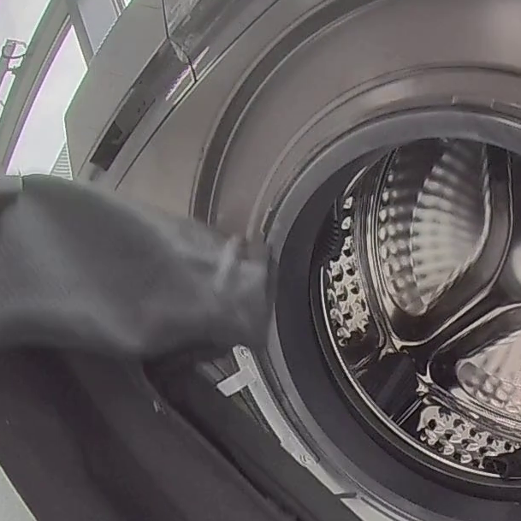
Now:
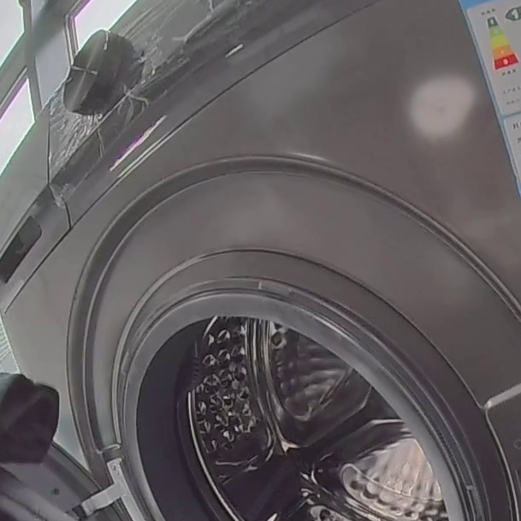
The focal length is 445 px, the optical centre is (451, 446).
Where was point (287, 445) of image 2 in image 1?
[401, 343]
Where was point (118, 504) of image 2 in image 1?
[245, 393]
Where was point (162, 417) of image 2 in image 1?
[298, 290]
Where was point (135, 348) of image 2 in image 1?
[280, 199]
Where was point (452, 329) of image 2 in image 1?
out of view
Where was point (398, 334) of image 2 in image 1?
out of view
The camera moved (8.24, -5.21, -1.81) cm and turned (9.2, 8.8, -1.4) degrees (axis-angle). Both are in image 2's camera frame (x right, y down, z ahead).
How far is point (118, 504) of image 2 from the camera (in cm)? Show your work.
Same point in image 1: (245, 393)
Lens distortion: too large to triangulate
Depth ≈ 36.5 cm
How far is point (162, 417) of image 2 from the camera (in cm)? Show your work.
Same point in image 1: (298, 290)
Lens distortion: too large to triangulate
Depth ≈ 35.0 cm
